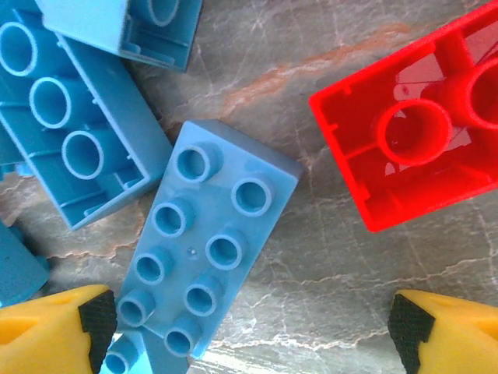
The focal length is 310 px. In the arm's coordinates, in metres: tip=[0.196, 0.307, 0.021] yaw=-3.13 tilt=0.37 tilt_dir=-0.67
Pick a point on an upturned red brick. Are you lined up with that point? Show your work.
Upturned red brick: pixel (419, 132)
Spot straight below the gripper: (260, 285)
Error right in the picture ≈ 0.042 m
Error up in the picture ≈ 0.051 m
Picture right, in the arm's axes = (cos(yaw), sin(yaw)) = (cos(-3.13), sin(-3.13)) = (-1.000, -0.012)
Picture up, in the arm's axes = (-sin(yaw), cos(yaw)) = (0.012, -1.000)
Move = error right × picture right + error up × picture up = 0.042 × (-1.000, -0.012) + 0.051 × (0.012, -1.000) = (-0.041, -0.052) m
Target = tip + move = (0.196, 0.307) + (-0.041, -0.052) = (0.155, 0.255) m
Length of the move = √((-0.041)² + (-0.052)²) = 0.066 m
Lined up (within 0.02 m)? 0.066 ≥ 0.02, so no
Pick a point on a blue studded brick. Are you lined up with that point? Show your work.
Blue studded brick: pixel (206, 241)
Spot straight below the gripper: (260, 285)
Error right in the picture ≈ -0.010 m
Error up in the picture ≈ 0.022 m
Picture right, in the arm's axes = (cos(yaw), sin(yaw)) = (cos(-3.13), sin(-3.13)) = (-1.000, -0.012)
Picture up, in the arm's axes = (-sin(yaw), cos(yaw)) = (0.012, -1.000)
Move = error right × picture right + error up × picture up = -0.010 × (-1.000, -0.012) + 0.022 × (0.012, -1.000) = (0.010, -0.022) m
Target = tip + move = (0.196, 0.307) + (0.010, -0.022) = (0.206, 0.285) m
Length of the move = √(0.010² + (-0.022)²) = 0.024 m
Lined up (within 0.02 m)? 0.024 ≥ 0.02, so no
